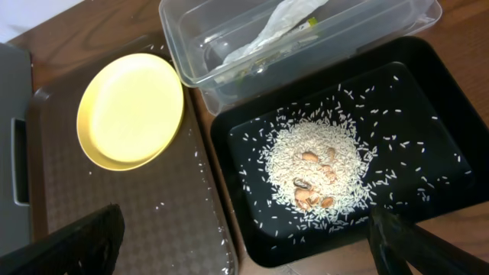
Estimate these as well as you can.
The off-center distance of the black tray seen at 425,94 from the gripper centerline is 21.6 cm to the right.
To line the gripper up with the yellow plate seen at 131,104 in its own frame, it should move 17.7 cm to the left and 4.5 cm down.
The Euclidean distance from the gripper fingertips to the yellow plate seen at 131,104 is 35.4 cm.
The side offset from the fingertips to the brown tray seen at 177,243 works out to 8.6 cm to the left.
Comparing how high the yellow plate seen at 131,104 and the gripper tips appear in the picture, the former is higher.
